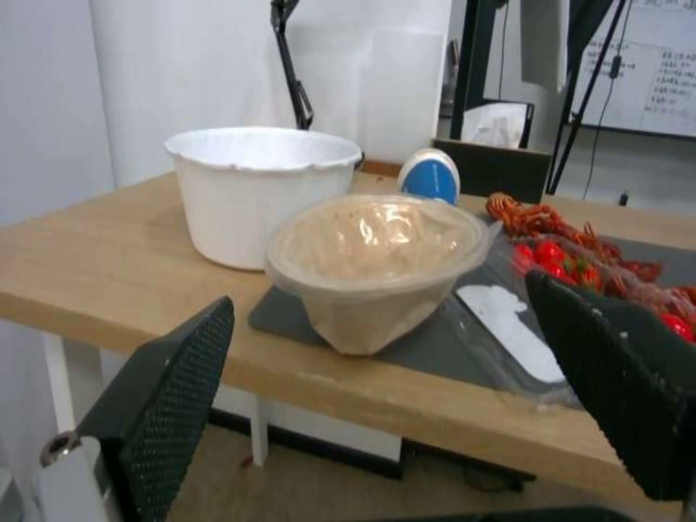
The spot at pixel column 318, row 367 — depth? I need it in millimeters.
In camera coordinates, the spot at pixel column 318, row 367 has a depth of 265 mm.
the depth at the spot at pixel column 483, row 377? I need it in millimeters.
The z-distance from the camera to the spot at pixel column 483, row 377 is 269 mm.
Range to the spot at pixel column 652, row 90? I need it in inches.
From where the picture was taken, the spot at pixel column 652, row 90 is about 84.8 in away.
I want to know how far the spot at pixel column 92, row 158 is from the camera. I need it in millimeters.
In this image, the depth of the spot at pixel column 92, row 158 is roughly 935 mm.
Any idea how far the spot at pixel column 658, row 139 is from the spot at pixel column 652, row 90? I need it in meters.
distance from the spot at pixel column 658, row 139 to the spot at pixel column 652, row 90 is roughly 0.368 m
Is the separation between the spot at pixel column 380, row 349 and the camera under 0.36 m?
Yes
